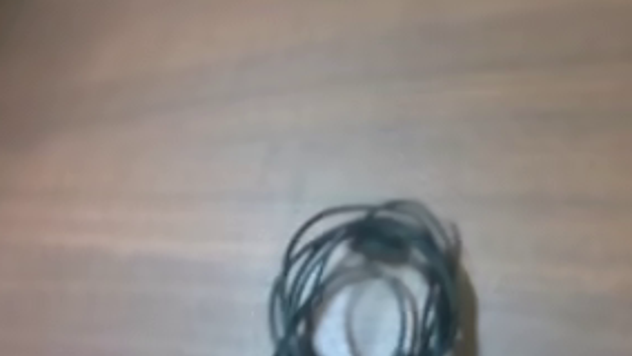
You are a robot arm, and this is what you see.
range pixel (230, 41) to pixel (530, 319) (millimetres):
408
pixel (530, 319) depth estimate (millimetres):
391
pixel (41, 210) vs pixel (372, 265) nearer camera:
pixel (372, 265)
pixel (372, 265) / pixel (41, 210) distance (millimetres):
378
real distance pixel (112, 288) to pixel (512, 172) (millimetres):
337
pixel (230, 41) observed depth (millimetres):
686
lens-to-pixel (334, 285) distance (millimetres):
482
